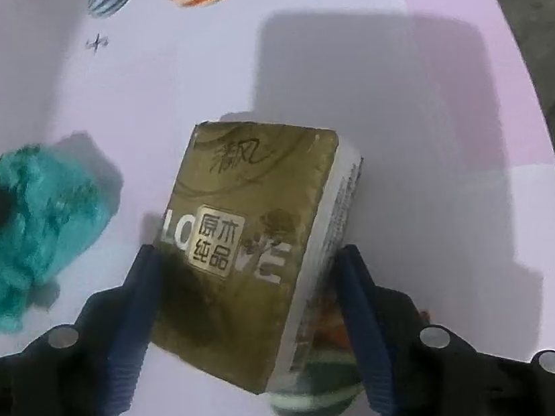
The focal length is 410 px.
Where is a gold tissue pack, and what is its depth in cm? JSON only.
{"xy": [250, 242], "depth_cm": 10.8}
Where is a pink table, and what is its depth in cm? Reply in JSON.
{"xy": [478, 41], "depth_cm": 14.2}
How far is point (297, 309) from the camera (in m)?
0.103
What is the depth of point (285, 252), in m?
0.103
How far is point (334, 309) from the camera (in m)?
0.123
